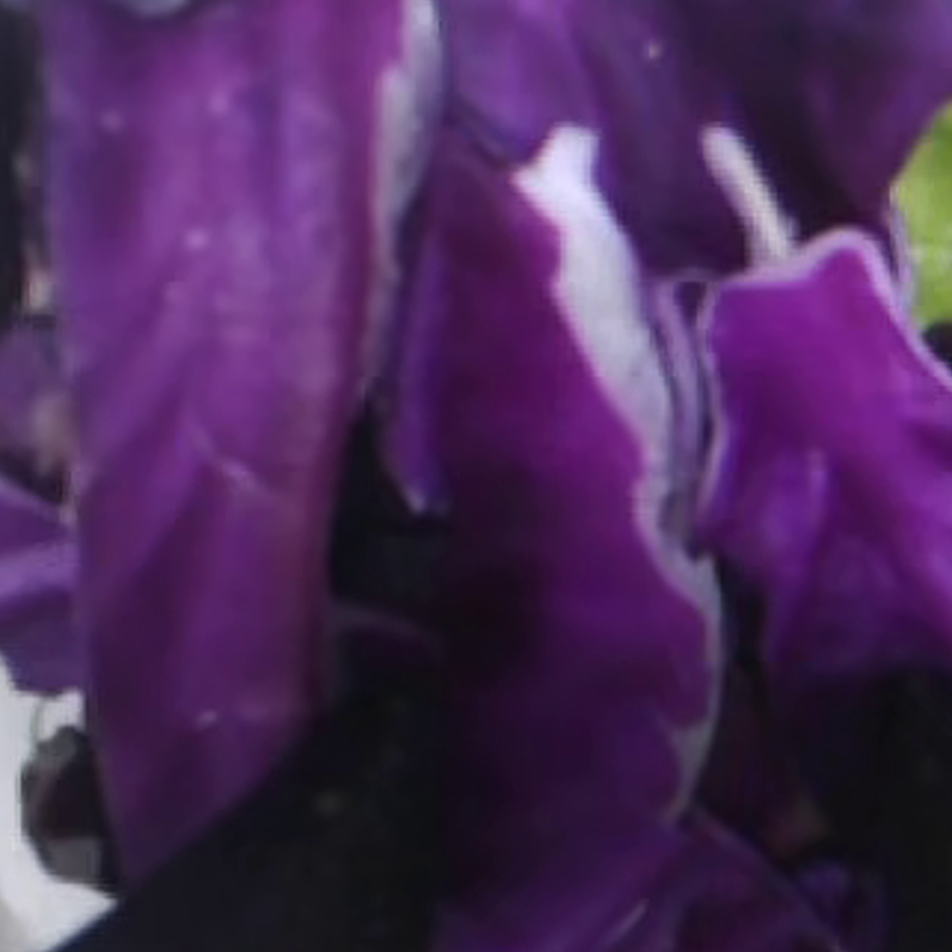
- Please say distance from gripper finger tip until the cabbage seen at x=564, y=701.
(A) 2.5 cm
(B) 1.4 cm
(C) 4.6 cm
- (B) 1.4 cm
